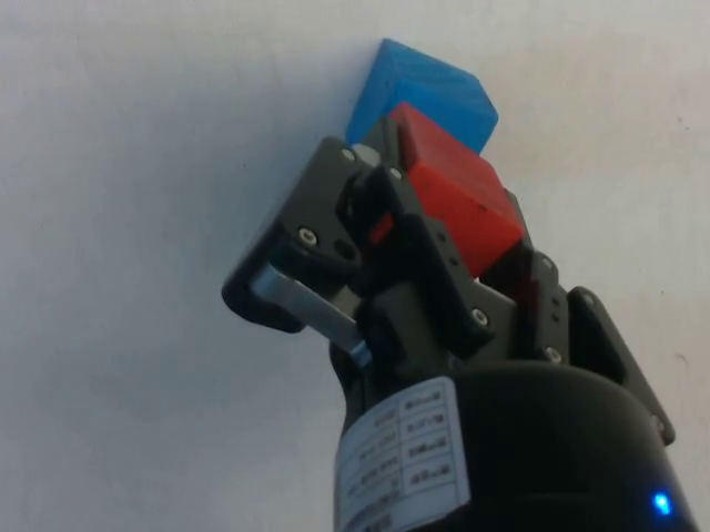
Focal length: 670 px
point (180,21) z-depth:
30.6 cm
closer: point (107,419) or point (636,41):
Point (636,41)
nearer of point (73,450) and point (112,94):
Point (112,94)
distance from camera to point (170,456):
47.7 cm
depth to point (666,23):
32.0 cm
